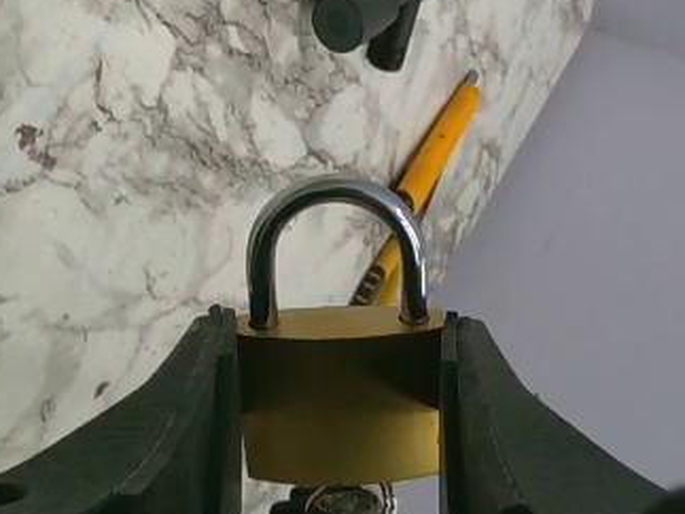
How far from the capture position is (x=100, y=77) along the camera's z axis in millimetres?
301

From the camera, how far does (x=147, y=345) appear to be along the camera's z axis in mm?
415

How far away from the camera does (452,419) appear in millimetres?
117

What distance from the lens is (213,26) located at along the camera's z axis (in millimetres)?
342

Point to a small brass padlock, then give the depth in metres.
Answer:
[340, 393], 0.138 metres

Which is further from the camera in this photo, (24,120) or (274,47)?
(274,47)

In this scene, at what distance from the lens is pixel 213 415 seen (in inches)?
4.20

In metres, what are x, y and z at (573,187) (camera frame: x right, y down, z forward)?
(0.249, -0.074, 0.882)

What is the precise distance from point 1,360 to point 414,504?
1.829 ft

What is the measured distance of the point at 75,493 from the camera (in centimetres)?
7.5

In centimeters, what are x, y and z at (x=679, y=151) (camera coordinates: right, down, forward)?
(36.2, -11.2, 86.9)

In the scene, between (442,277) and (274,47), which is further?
(442,277)

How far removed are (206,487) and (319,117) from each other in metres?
0.371

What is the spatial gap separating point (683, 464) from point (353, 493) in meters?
0.701

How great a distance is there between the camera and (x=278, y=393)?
13.9 centimetres

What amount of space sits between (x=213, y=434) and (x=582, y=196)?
2.701ft

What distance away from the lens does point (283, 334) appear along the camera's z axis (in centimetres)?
13.9
